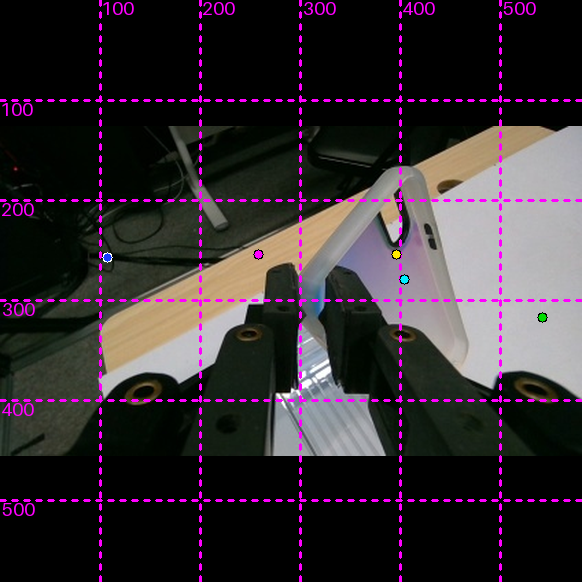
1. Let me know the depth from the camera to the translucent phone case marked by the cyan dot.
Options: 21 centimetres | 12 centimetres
12 centimetres
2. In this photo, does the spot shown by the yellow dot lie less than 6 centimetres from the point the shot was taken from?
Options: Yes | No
No
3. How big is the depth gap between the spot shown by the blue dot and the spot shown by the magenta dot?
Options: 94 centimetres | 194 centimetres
94 centimetres
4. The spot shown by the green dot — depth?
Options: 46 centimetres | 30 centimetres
30 centimetres
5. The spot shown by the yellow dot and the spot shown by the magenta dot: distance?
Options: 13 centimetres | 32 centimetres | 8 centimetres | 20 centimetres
32 centimetres
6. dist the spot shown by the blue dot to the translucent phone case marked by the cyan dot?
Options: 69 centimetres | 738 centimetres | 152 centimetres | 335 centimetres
152 centimetres
